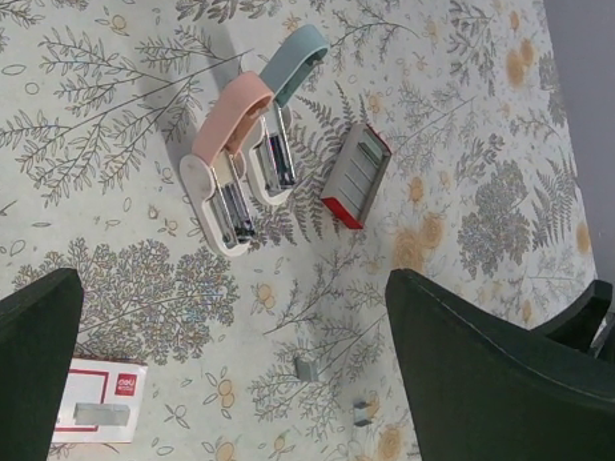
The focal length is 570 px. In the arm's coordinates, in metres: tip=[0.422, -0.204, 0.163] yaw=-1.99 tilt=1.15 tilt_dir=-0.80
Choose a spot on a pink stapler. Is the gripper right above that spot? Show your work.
Pink stapler: at (212, 168)
Spot straight below the gripper: (30, 276)
Gap right in the image ≈ 0.083 m
Gap up in the image ≈ 0.057 m
Image right, in the arm's axes = (cos(yaw), sin(yaw)) = (cos(-1.99), sin(-1.99)) = (-0.407, -0.913)
Image up, in the arm's axes = (-sin(yaw), cos(yaw)) = (0.913, -0.407)
Move = gap right × image right + gap up × image up = 0.083 × (-0.407, -0.913) + 0.057 × (0.913, -0.407) = (0.018, -0.099) m
Goal = tip + move = (0.422, -0.204) + (0.018, -0.099) = (0.440, -0.303) m
Length of the move = √(0.018² + (-0.099)²) = 0.101 m
Lined up (within 0.02 m)? 0.101 ≥ 0.02, so no
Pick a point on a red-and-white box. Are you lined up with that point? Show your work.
Red-and-white box: at (103, 381)
Spot straight below the gripper: (30, 276)
Gap right in the image ≈ 0.031 m
Gap up in the image ≈ -0.047 m
Image right, in the arm's axes = (cos(yaw), sin(yaw)) = (cos(-1.99), sin(-1.99)) = (-0.407, -0.913)
Image up, in the arm's axes = (-sin(yaw), cos(yaw)) = (0.913, -0.407)
Move = gap right × image right + gap up × image up = 0.031 × (-0.407, -0.913) + (-0.047) × (0.913, -0.407) = (-0.056, -0.009) m
Goal = tip + move = (0.422, -0.204) + (-0.056, -0.009) = (0.366, -0.213) m
Length of the move = √((-0.056)² + (-0.009)²) = 0.057 m
Lined up (within 0.02 m)? 0.057 ≥ 0.02, so no
